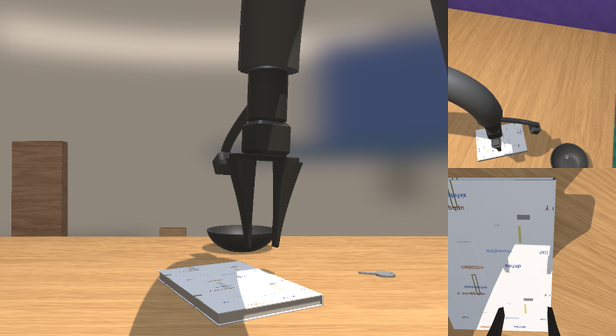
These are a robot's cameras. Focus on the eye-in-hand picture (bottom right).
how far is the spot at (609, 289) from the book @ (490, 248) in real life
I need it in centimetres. 13.0 centimetres
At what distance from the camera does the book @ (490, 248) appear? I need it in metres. 0.151 metres
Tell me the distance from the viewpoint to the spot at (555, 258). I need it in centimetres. 16.5 centimetres
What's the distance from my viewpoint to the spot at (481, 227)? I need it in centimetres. 14.1 centimetres
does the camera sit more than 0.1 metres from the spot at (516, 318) yep
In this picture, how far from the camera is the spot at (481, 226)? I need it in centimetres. 14.0 centimetres
